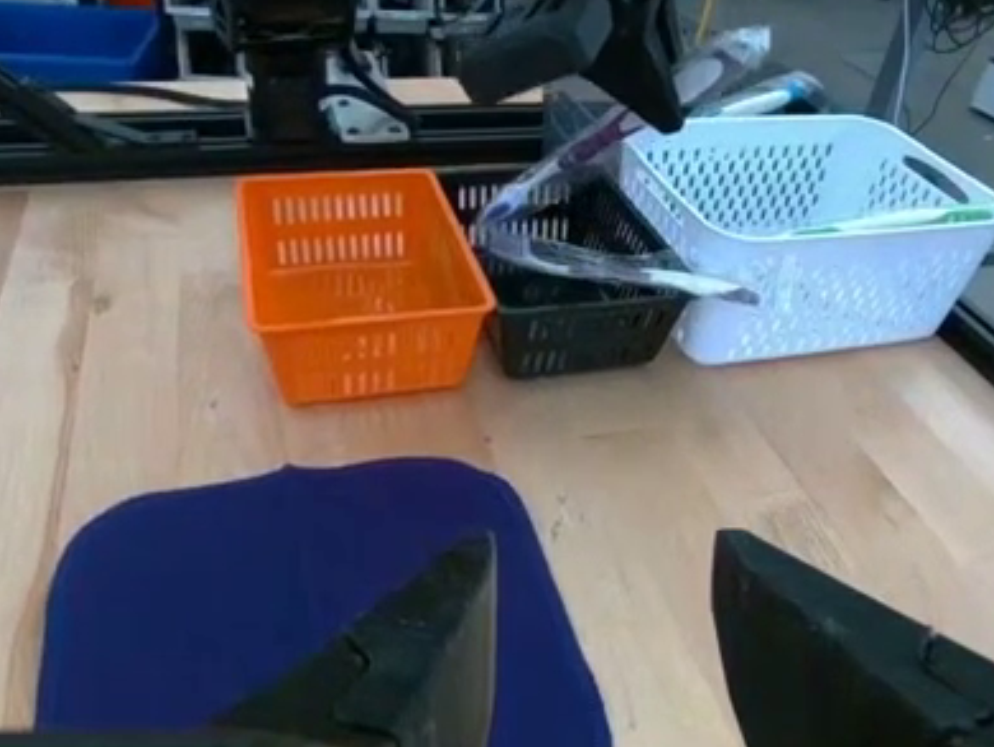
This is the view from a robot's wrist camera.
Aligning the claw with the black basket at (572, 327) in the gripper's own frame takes 14mm right and 45mm down.
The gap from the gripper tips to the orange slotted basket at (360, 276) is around 413mm.
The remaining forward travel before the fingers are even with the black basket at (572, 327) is 307mm.
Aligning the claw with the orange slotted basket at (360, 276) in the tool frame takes 108mm left and 36mm down.
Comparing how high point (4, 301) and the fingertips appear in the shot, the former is higher.
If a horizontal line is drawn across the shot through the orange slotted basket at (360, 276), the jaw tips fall below it.
